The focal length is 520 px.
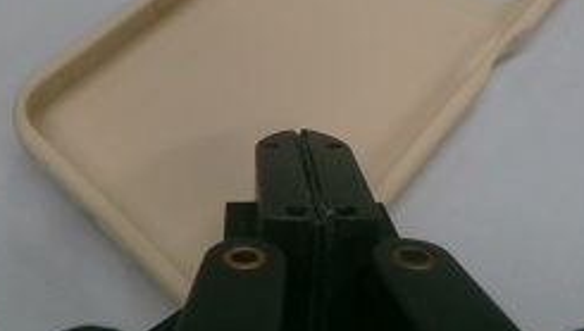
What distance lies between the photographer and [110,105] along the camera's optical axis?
0.129m

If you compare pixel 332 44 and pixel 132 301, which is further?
pixel 332 44

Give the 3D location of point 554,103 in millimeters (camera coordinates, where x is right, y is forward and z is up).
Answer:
(69, 144, 17)

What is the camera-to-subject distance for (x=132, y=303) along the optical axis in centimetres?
11.0

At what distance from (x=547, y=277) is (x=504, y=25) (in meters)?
0.073

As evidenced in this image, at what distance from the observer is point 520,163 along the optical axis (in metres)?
0.135

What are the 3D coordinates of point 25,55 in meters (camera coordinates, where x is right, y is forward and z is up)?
(-0.072, 0.132, 0.030)

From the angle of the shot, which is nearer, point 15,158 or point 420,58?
point 15,158

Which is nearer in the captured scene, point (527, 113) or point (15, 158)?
point (15, 158)

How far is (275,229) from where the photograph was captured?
0.241 ft

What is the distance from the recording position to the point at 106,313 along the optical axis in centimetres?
10.8

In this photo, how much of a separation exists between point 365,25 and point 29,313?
4.45 inches

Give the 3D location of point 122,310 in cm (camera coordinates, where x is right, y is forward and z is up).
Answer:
(-3.6, 10.9, -3.1)

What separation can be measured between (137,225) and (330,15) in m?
0.080

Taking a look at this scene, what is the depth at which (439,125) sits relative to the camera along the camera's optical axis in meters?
0.135

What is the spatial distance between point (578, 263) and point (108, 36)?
126 millimetres

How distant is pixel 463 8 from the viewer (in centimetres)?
15.4

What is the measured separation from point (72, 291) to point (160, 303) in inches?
0.76

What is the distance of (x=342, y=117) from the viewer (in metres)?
0.135

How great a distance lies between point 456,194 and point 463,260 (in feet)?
0.054

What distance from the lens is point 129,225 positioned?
11.2 centimetres
